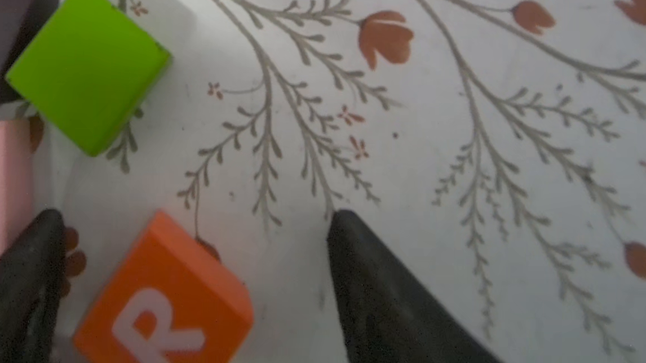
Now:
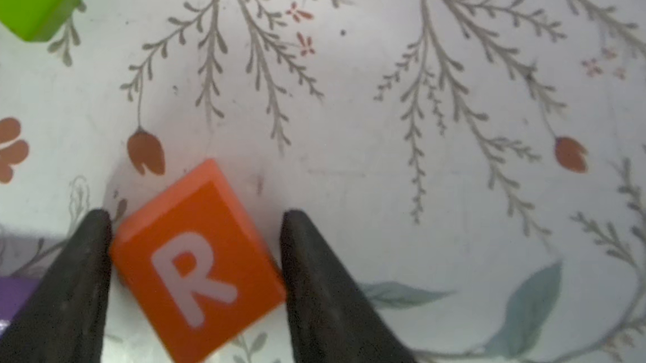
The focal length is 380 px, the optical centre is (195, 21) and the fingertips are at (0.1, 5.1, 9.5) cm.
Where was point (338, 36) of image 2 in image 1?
[391, 138]
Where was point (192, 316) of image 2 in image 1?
out of view
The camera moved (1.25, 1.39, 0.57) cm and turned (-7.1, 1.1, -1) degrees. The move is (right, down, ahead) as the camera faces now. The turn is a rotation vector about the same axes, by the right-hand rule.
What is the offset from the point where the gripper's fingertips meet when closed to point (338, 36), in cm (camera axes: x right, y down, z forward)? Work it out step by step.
In image 1: (391, 138)
Lens distortion: small, but non-square pixels can throw off triangulation
Depth by eye ≈ 10.2 cm
Right of the camera = (x - centre x) · depth / focal length = (338 - 195) · 10.2 / 380 = 3.8 cm
Down from the camera = (y - centre y) · depth / focal length = (36 - 21) · 10.2 / 380 = 0.4 cm
Offset = (right, down, depth) - fingertips = (3.8, 0.4, 10.2) - (0.1, 5.1, 9.5) = (3.7, -4.7, 0.7) cm
Between the fingers? no
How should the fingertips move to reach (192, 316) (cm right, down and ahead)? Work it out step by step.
In image 1: out of view, so can't triangulate
Depth by eye ≈ 8.6 cm
Right of the camera ≈ -0.1 cm
Down from the camera ≈ 6.3 cm
Offset = (right, down, depth) - fingertips = (-0.1, 6.3, 8.6) - (0.1, 5.1, 9.5) = (-0.2, 1.2, -0.9) cm
Between the fingers? yes
